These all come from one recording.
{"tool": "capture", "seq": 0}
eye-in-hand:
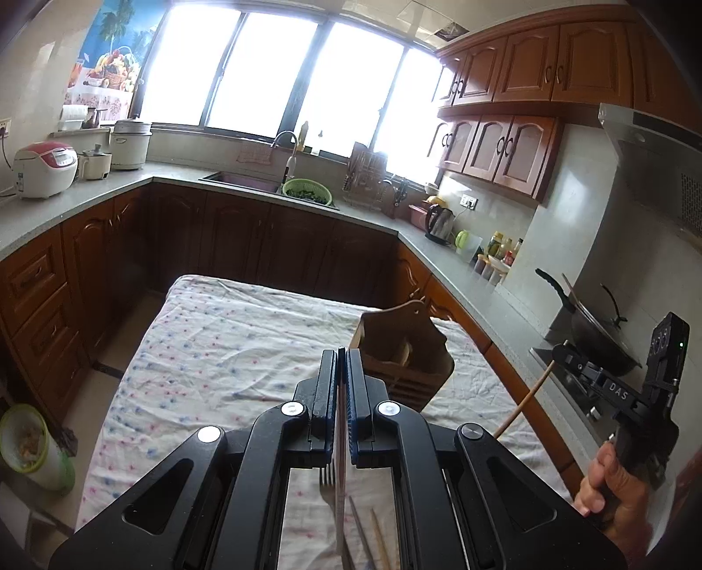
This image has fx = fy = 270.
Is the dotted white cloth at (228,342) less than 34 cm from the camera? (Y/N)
N
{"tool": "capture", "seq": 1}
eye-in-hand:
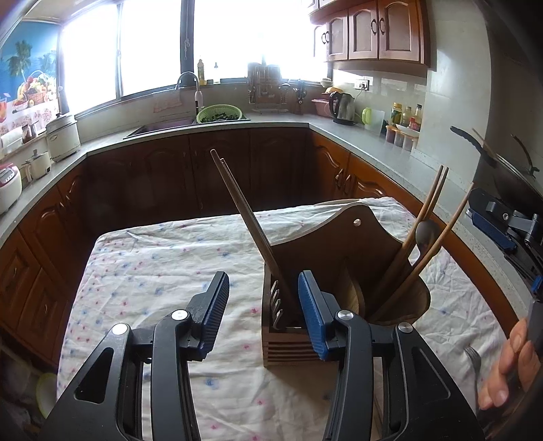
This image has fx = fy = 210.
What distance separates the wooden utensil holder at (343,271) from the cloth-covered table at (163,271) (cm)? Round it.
I'd say 29 cm.
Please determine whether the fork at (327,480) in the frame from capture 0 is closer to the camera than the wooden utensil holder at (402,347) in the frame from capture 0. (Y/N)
Y
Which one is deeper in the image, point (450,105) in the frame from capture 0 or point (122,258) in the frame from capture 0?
That would be point (450,105) in the frame from capture 0.
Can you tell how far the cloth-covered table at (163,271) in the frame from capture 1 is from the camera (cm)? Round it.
Estimated at 32 cm.
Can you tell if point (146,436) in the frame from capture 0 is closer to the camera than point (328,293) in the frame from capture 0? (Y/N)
Y
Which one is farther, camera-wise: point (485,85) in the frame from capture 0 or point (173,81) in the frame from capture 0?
The more distant is point (173,81) in the frame from capture 0.
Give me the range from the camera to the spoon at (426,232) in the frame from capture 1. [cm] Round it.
Looks like 15 cm.
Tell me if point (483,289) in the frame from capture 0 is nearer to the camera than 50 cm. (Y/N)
N
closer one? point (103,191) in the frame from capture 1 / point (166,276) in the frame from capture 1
Point (166,276) in the frame from capture 1 is closest.
